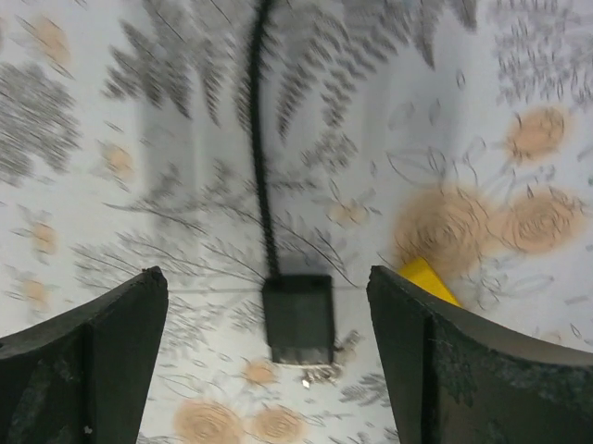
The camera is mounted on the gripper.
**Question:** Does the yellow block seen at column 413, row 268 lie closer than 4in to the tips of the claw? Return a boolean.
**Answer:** true

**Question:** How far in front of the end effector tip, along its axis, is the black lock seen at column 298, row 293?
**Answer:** The black lock seen at column 298, row 293 is 1.1cm ahead.

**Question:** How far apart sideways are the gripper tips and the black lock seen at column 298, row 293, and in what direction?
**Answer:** 1.4cm to the right, more or less.

